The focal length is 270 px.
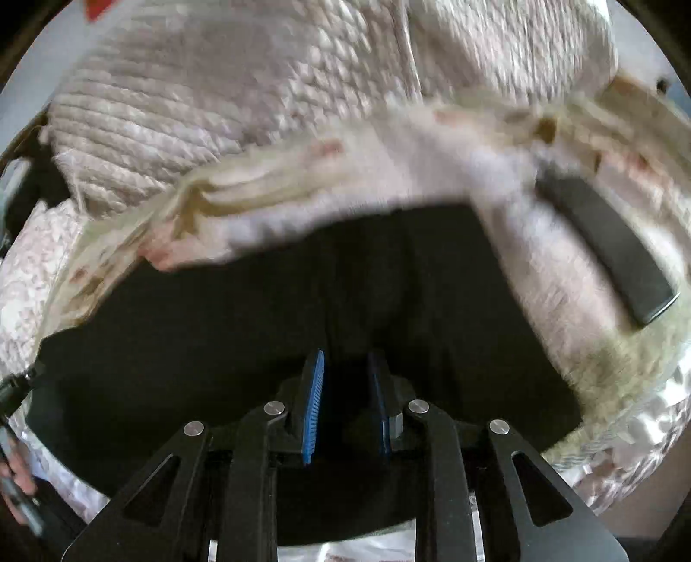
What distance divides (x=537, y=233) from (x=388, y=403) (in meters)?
0.159

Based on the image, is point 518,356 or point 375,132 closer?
point 518,356

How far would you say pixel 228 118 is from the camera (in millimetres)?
365

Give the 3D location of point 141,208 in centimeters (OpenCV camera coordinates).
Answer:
(-40.0, -16.1, 39.6)

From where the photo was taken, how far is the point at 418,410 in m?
0.076

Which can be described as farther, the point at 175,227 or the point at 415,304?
the point at 175,227

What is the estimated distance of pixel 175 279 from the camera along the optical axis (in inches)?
8.12

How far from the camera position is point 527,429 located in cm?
8.4

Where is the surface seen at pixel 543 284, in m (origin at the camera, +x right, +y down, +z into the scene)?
(0.121, -0.003, 0.128)

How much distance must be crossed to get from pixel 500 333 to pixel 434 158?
7.81 inches

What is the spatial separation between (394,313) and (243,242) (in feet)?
0.525

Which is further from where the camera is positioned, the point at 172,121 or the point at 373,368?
the point at 172,121

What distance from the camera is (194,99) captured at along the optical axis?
1.094 feet

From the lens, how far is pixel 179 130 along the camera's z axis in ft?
1.185

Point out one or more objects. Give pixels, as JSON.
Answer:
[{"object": "phone", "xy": [605, 242]}]

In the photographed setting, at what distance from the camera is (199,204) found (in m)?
0.312

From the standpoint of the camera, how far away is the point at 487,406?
95 millimetres

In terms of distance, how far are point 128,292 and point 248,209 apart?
16.1 cm
